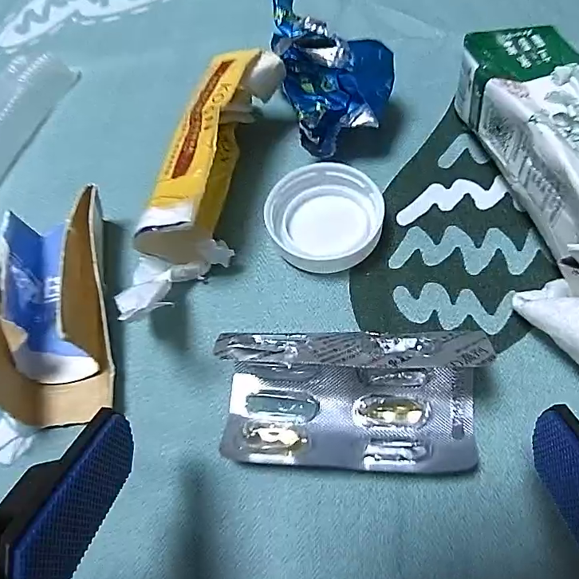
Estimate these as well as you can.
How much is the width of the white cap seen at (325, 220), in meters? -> 0.041 meters.
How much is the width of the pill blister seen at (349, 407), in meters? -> 0.040 meters.
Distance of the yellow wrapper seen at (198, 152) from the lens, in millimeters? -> 151 millimeters.
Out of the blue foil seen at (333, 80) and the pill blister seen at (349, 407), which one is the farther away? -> The blue foil.
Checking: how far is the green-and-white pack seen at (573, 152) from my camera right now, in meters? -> 0.134 meters.
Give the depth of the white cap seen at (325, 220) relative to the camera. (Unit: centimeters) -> 17.2 centimeters.
